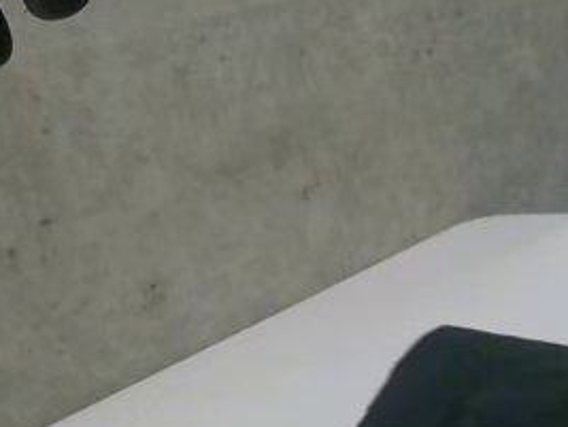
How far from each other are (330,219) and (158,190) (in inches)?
8.23

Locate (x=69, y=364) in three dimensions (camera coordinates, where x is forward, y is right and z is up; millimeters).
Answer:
(738, -190, -134)

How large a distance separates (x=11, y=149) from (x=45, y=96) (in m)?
0.06

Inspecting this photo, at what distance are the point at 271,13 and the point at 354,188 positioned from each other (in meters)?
0.21

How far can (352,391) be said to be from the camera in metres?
0.60

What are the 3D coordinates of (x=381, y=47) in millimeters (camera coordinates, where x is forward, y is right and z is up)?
(962, 112, 188)

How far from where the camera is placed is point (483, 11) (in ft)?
3.50

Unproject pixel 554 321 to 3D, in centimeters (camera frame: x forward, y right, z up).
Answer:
(61.3, 20.1, -8.1)

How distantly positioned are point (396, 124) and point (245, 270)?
0.27 m

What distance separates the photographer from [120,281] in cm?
76.8

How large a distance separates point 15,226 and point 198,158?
0.19m

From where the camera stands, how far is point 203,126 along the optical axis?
822 mm

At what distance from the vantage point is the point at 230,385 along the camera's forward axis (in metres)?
0.69

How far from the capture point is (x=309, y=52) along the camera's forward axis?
2.954 feet

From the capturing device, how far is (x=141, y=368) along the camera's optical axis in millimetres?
776

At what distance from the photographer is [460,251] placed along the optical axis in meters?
0.89

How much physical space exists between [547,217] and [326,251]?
9.95 inches

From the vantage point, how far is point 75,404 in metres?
0.74
